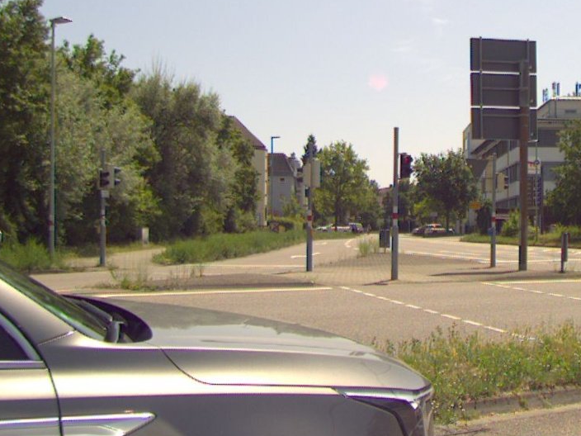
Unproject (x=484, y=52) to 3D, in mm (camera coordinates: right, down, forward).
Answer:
(5901, -4810, 24203)

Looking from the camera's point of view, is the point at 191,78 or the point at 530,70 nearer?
the point at 530,70

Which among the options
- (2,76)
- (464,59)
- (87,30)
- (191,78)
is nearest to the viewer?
(464,59)

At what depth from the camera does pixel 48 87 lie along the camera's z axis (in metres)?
31.6

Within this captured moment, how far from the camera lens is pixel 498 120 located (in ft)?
79.8

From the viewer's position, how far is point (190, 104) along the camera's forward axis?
43.8m

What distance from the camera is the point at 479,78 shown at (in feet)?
79.2

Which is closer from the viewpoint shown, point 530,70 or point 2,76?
point 530,70

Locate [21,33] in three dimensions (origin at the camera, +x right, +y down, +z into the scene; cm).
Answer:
(-895, -595, 2789)

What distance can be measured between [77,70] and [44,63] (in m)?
6.22

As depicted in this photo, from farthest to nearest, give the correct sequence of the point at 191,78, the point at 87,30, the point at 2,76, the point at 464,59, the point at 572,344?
the point at 191,78 → the point at 87,30 → the point at 2,76 → the point at 464,59 → the point at 572,344

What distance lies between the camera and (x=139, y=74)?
4440cm

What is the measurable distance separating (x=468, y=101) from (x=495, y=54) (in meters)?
1.61

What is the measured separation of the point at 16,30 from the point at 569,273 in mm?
19386

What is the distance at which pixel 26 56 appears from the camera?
28543 millimetres

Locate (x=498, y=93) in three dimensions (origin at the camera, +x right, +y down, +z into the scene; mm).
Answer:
(6362, -3623, 24297)

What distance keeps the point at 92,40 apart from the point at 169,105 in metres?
8.28

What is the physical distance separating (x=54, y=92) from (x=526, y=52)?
15.7m

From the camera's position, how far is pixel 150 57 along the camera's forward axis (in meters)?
45.2

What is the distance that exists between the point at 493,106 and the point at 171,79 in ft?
78.7

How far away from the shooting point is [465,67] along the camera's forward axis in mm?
24054

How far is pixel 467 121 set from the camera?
951 inches

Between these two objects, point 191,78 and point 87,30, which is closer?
point 87,30
